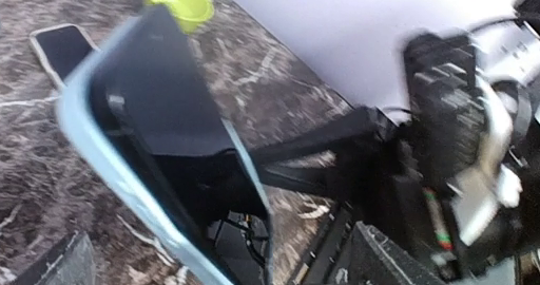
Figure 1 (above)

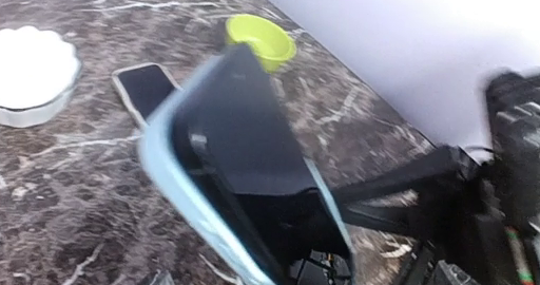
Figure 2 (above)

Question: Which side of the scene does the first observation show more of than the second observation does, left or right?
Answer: right

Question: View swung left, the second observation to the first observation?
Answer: no

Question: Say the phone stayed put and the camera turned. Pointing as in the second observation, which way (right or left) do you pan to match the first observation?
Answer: right

